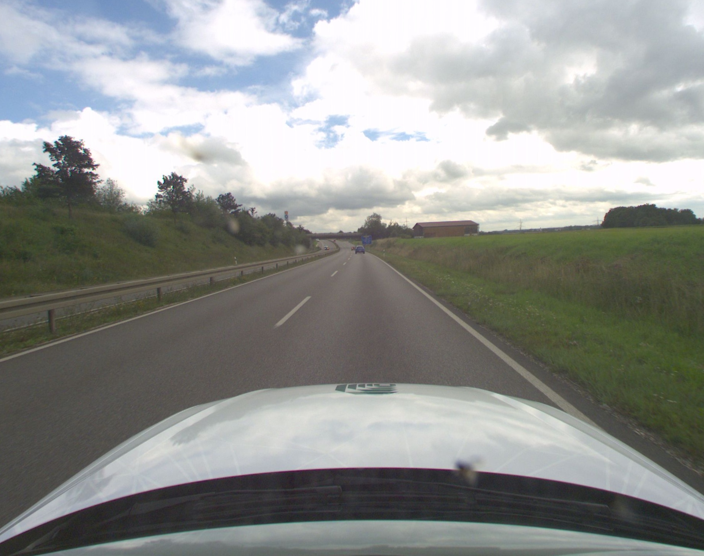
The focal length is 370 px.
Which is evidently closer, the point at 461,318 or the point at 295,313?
the point at 461,318

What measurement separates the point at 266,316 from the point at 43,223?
3302 centimetres

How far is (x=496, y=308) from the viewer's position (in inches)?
347

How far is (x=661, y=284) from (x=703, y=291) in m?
1.00

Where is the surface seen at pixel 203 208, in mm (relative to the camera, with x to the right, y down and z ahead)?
(-26903, -12479, 66608)

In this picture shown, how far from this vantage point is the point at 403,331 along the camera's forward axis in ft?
21.4

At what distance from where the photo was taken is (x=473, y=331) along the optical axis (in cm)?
652

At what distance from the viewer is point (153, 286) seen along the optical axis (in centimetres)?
1088

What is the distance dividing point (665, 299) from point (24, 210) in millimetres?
42400

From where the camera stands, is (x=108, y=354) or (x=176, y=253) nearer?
(x=108, y=354)

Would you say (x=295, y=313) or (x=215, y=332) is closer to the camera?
(x=215, y=332)

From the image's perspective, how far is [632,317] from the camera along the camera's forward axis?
25.0 feet

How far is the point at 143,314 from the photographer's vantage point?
9586 millimetres

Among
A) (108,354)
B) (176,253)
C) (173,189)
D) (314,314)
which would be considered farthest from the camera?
(173,189)

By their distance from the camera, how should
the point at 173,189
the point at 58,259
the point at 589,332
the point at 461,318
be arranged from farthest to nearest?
the point at 173,189
the point at 58,259
the point at 461,318
the point at 589,332

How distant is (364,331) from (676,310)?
5976 millimetres

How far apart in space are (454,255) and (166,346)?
22055 millimetres

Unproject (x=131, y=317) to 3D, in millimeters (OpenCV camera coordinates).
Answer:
(-5396, 939, 9314)

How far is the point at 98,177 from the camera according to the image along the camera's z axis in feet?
114

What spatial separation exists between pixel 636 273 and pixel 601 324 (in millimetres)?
2273

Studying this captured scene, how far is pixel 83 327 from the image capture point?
8155 mm

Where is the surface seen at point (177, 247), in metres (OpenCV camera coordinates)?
(-21.09, -3.72, 45.12)

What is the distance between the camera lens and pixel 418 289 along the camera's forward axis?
12.7m
